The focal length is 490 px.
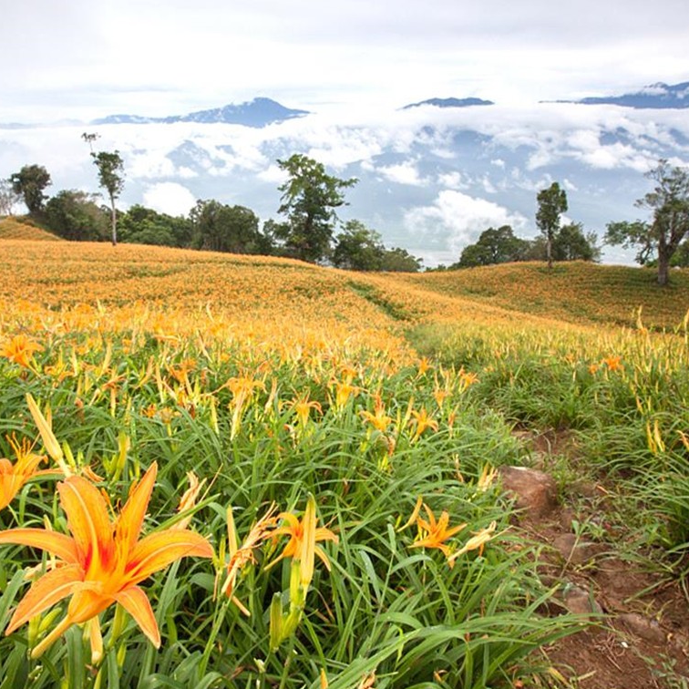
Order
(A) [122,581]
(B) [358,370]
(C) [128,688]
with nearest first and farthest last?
(A) [122,581] < (C) [128,688] < (B) [358,370]

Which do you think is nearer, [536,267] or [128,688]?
[128,688]

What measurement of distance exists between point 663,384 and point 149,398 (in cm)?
309

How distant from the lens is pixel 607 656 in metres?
1.57

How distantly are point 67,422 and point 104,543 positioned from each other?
57.0 inches

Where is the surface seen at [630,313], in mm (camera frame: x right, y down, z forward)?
(14276, -1572, 24787)

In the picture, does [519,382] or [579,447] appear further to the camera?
[519,382]

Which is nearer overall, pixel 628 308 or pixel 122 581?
pixel 122 581

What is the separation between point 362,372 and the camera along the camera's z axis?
2813mm

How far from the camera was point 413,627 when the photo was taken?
4.01 ft

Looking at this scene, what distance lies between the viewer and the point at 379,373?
3.23m

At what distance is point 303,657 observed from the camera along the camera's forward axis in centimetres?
104

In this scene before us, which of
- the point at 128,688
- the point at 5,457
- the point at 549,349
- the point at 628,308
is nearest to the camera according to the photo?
the point at 128,688

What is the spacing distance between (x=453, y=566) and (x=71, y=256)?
29.4 m

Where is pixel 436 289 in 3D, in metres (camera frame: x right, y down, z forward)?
(5.97, -3.60, 32.20)

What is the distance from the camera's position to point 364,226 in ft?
167

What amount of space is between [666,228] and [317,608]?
121 feet

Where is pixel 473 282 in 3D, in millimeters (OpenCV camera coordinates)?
(8892, -4312, 34096)

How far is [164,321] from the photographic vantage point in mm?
3292

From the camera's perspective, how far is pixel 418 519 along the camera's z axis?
119 centimetres

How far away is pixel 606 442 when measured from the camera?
282cm

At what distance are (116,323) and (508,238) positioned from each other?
205 ft

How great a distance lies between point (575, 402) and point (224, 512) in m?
3.06
